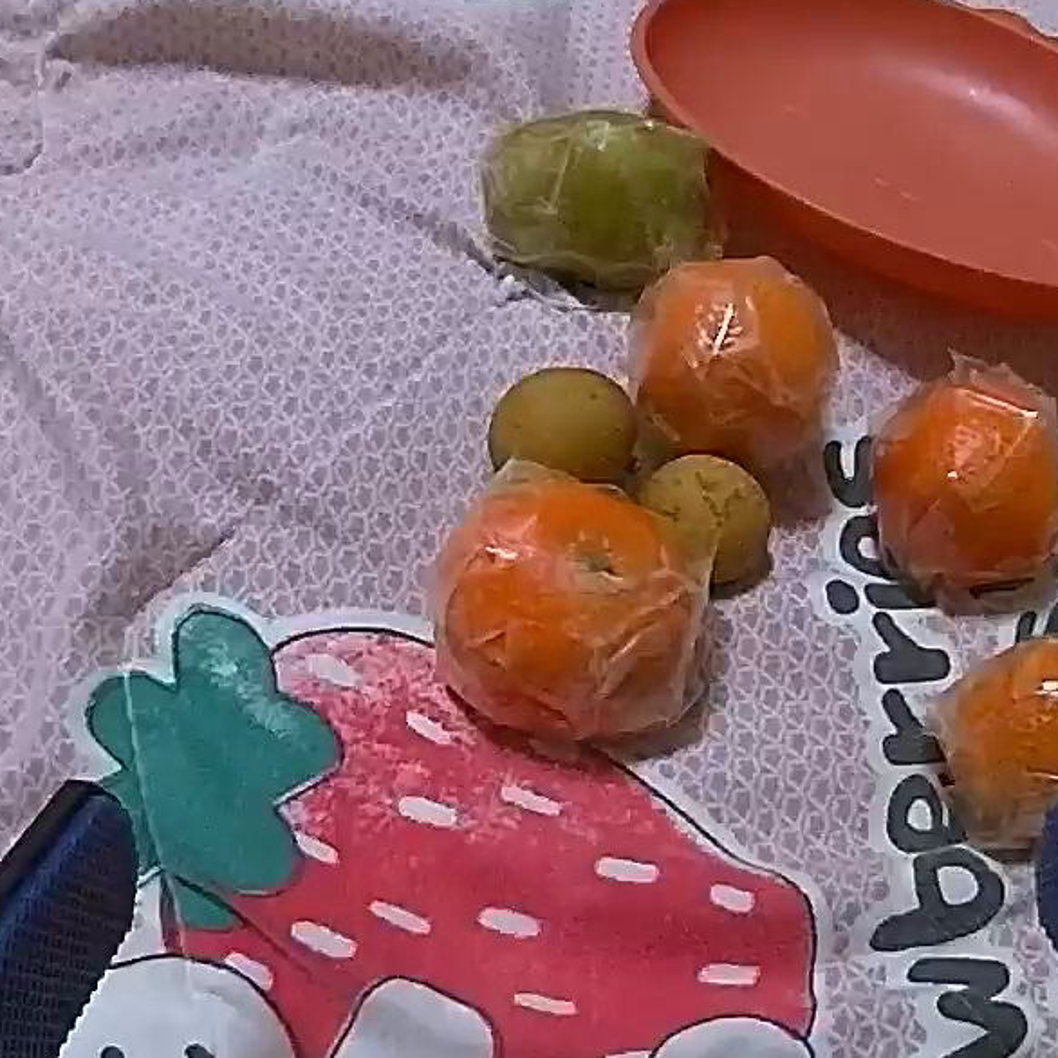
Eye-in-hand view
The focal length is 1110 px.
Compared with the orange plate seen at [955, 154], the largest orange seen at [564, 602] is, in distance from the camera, closer.
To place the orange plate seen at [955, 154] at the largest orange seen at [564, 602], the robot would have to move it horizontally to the left in the image.
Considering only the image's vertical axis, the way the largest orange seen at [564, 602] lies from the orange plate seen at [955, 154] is down.
